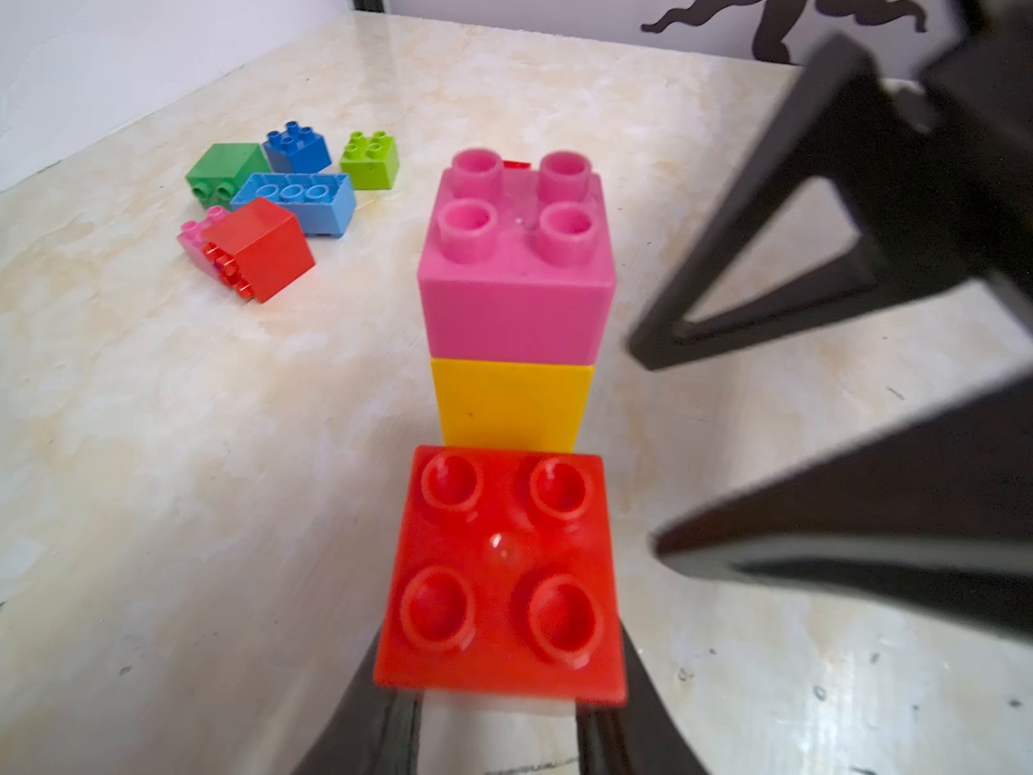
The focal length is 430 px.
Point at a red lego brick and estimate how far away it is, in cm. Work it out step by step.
Pixel: (503, 599)
Opposite edges: (395, 564), (614, 581)
Apparent size = √((614 − 395)² + (581 − 564)²) = 220 px
Real size ≈ 3.4 cm
Distance = focal length × real size / apparent size = 430 × 3.4 / 220 = 6.6 cm
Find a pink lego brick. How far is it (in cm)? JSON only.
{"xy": [516, 262], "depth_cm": 6.9}
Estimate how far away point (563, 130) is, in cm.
34.1
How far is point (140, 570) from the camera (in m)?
0.16
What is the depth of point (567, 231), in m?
0.07
